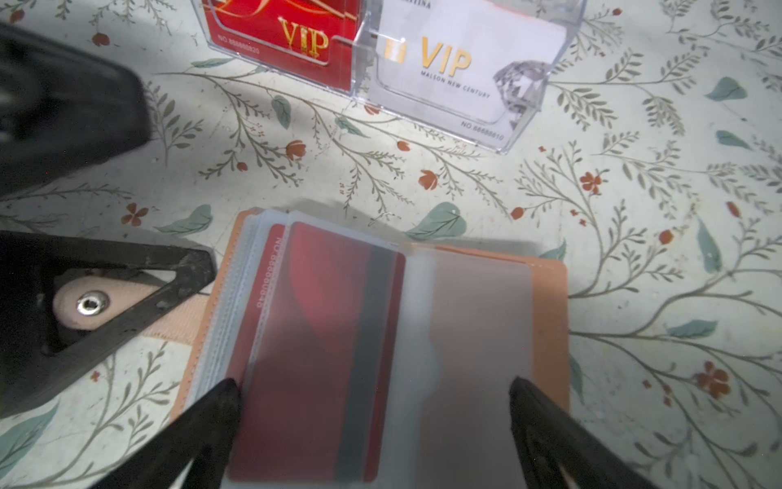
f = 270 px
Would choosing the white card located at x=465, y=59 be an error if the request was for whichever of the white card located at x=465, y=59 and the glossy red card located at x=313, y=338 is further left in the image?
yes
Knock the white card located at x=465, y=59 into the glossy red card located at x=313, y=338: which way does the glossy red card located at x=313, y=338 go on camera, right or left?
left
